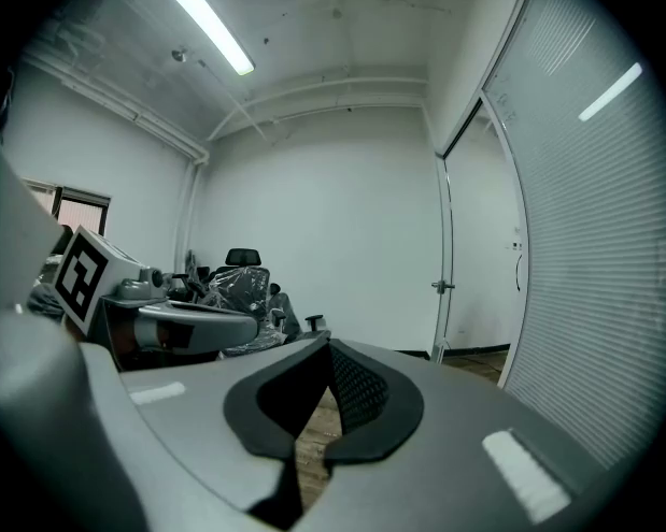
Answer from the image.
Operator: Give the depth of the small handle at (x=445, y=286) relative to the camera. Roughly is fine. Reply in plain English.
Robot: The small handle at (x=445, y=286) lies at roughly 75 cm from the camera.
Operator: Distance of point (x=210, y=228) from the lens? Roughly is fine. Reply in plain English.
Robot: The distance from the camera to point (x=210, y=228) comes out to 211 cm.
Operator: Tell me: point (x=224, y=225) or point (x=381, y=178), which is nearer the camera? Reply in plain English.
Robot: Of point (x=381, y=178) and point (x=224, y=225), the one nearer the lens is point (x=381, y=178).
